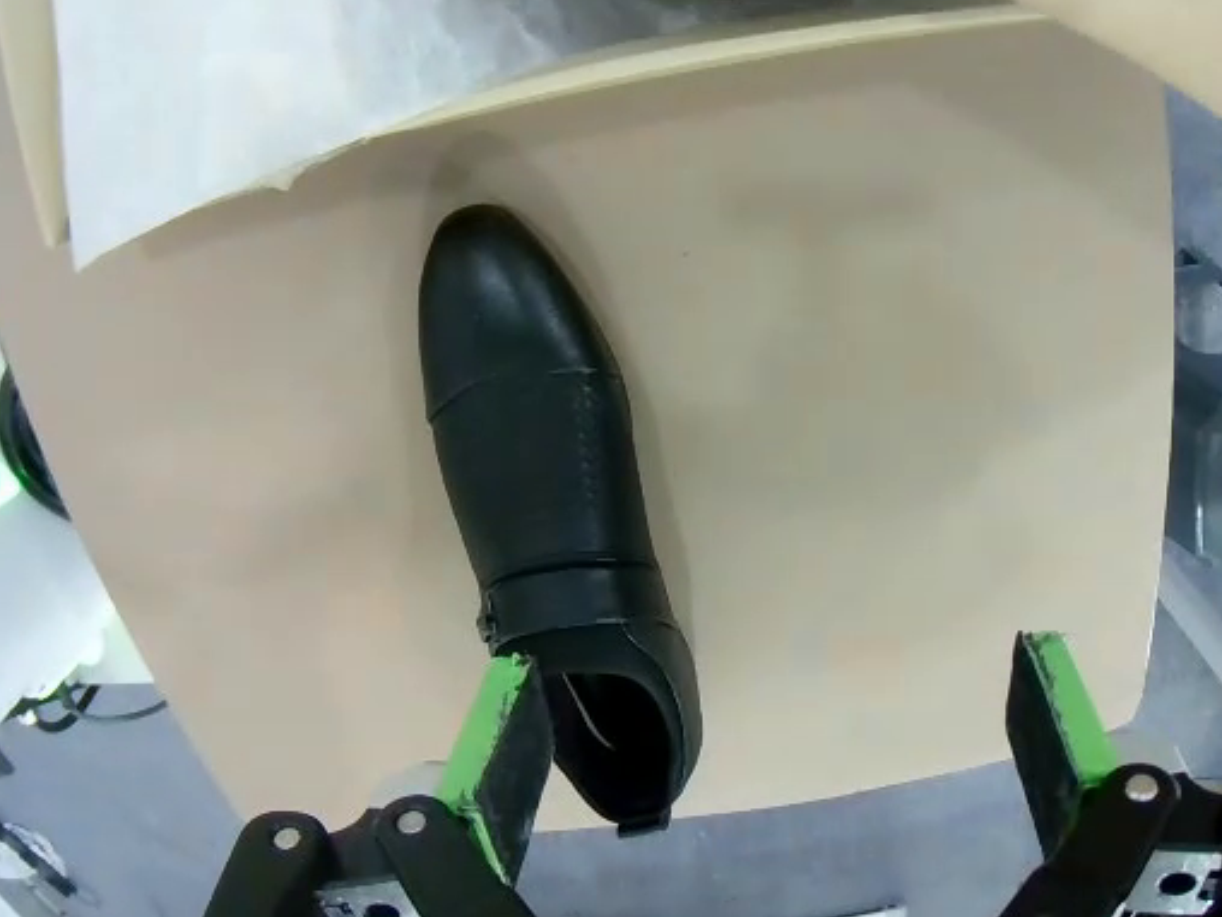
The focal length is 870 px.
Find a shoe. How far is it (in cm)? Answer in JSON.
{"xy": [523, 374], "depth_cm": 32.7}
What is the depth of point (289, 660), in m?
0.436
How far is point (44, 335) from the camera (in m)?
0.364
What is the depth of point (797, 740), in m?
0.456
